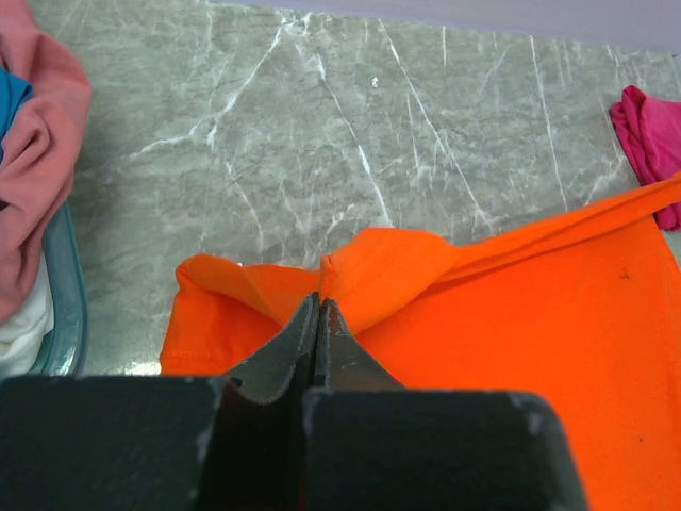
depth difference (point <205, 21> farther than point <80, 235>)	96 millimeters
farther target (point <512, 183>, point <45, 27>)	Point <512, 183>
point <492, 314> range from camera	386 millimeters
sensor-to-point <457, 127> distance	466 millimeters
point <118, 250> camera distance	306 millimeters
